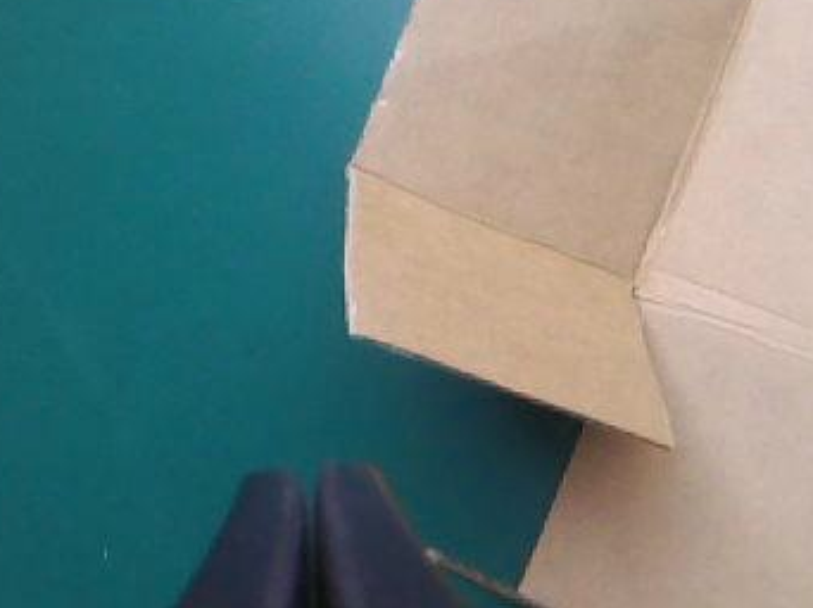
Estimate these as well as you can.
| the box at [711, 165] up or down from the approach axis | Down. |
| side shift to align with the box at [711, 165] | 129 millimeters to the right. |
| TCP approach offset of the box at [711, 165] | 247 millimeters. |
